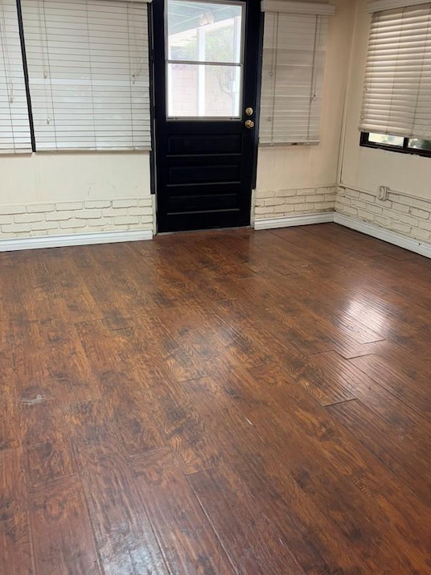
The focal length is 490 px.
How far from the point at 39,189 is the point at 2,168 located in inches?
13.0

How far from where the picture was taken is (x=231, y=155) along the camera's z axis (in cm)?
478

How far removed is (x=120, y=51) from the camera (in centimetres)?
409

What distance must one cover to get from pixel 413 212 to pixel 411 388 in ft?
8.22

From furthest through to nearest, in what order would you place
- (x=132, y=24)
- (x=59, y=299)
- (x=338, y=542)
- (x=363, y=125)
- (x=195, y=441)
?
(x=363, y=125) > (x=132, y=24) > (x=59, y=299) > (x=195, y=441) > (x=338, y=542)

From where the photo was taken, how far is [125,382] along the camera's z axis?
2.42 m

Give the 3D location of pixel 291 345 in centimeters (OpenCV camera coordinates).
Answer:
(43, 33, 280)

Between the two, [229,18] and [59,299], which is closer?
[59,299]

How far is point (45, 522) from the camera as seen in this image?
1630 millimetres

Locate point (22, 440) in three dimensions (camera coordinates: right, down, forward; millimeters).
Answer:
(-781, 619, 2008)

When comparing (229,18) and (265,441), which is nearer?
(265,441)

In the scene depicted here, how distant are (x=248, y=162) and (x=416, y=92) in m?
1.61

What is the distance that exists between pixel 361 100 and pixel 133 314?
132 inches

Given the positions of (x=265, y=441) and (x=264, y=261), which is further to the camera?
(x=264, y=261)

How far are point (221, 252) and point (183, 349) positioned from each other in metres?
1.75

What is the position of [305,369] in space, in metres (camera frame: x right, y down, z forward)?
(0.47, 0.43, 2.56)

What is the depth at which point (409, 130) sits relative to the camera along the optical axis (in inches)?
170

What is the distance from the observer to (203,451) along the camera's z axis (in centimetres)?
197

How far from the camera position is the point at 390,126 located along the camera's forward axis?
4534 millimetres

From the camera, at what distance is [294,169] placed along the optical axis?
201 inches

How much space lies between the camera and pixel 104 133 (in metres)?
4.23

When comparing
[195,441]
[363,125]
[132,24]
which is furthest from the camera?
[363,125]

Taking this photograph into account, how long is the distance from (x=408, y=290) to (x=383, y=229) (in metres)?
1.36
